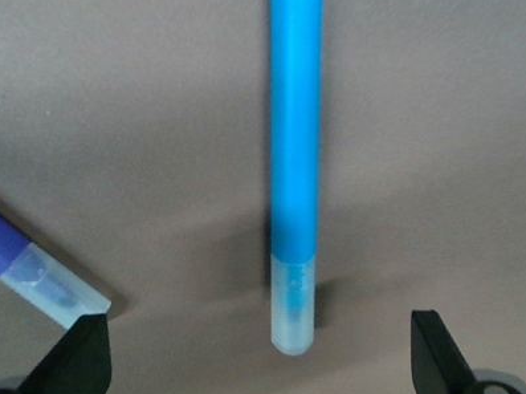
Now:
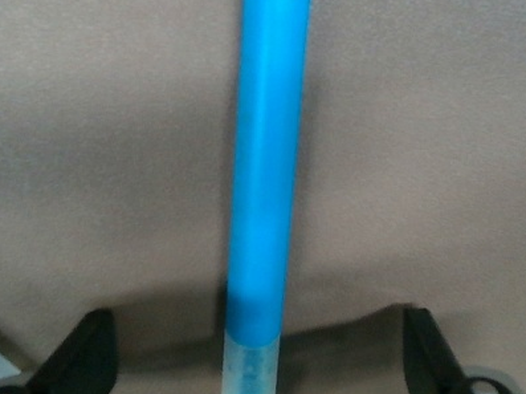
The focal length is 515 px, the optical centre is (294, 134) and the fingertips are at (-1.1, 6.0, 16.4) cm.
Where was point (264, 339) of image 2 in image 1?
[304, 257]
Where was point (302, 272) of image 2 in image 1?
[330, 204]
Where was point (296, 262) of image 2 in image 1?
[324, 197]
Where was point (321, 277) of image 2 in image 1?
[344, 209]
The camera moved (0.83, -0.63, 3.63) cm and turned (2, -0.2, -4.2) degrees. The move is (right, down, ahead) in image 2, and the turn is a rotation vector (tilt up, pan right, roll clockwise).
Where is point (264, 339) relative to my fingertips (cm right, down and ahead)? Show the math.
Match in image 1: (304, 257)
Lens distortion: small
Without the rotation = (304, 257) rotated by (-2, 0.2, 4.2) degrees = (296, 277)
Disparity in y = 277 − 339 = -62 px
Pixels from centre = 277 − 134 = 143 px
Depth = (focal length × move down − pixels from centre × move ahead) / disparity = (515 × (-0.63) − 143 × 3.63) / (-62) = (-324.45 − 519.09) / (-62) = -843.54 / (-62) = 13.6 cm
Right of the camera = (x − centre x) × depth / focal length = (264 − 294) × 13.6 / 515 = -0.8 cm
Down from the camera = (y − centre y) × depth / focal length = (339 − 134) × 13.6 / 515 = 5.4 cm
From the fingertips = (right, down, depth) − fingertips = (-0.8, 5.4, 13.6) − (-1.1, 6.0, 16.4) = (0.3, -0.6, -2.8) cm
Would the fingertips close on that exact spot? maybe
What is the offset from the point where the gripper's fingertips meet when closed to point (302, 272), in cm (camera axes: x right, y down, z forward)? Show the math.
Match in image 1: (330, 204)
Lens distortion: small
Without the rotation = (330, 204) rotated by (-2, 0.2, 4.2) degrees = (326, 225)
Disparity in y = 225 − 272 = -47 px
Pixels from centre = 225 − 134 = 91 px
Depth = (focal length × move down − pixels from centre × move ahead) / disparity = (515 × (-0.63) − 91 × 3.63) / (-47) = (-324.45 − 330.33) / (-47) = -654.78 / (-47) = 13.9 cm
Right of the camera = (x − centre x) × depth / focal length = (302 − 294) × 13.9 / 515 = 0.2 cm
Down from the camera = (y − centre y) × depth / focal length = (272 − 134) × 13.9 / 515 = 3.7 cm
From the fingertips = (right, down, depth) − fingertips = (0.2, 3.7, 13.9) − (-1.1, 6.0, 16.4) = (1.3, -2.3, -2.5) cm
Would the fingertips close on that exact spot? no
